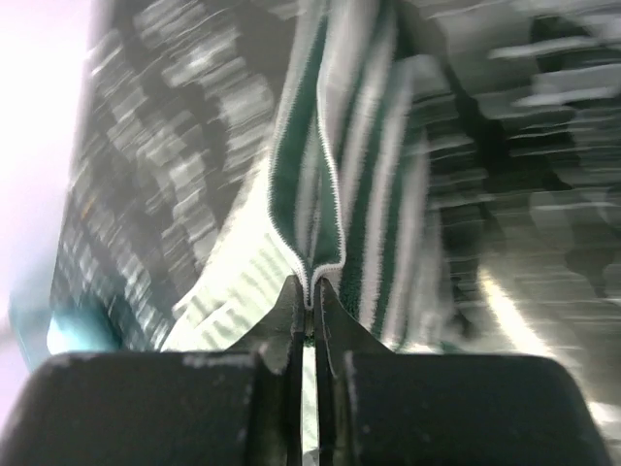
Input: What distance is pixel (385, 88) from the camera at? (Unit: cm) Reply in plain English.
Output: Looking through the camera, pixel (385, 88) is about 20.1 cm away.
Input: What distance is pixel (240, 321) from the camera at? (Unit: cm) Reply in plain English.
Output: In this image, the depth of pixel (240, 321) is roughly 37.3 cm.
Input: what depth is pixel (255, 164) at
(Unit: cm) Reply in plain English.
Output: From the lens, pixel (255, 164) is about 30.3 cm away.
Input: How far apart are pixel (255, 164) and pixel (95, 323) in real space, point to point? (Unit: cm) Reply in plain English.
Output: distance from pixel (255, 164) to pixel (95, 323) is roughly 45.9 cm
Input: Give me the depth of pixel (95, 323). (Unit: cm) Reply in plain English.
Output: From where the picture was taken, pixel (95, 323) is about 59.4 cm away.
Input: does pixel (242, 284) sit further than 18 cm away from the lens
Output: yes
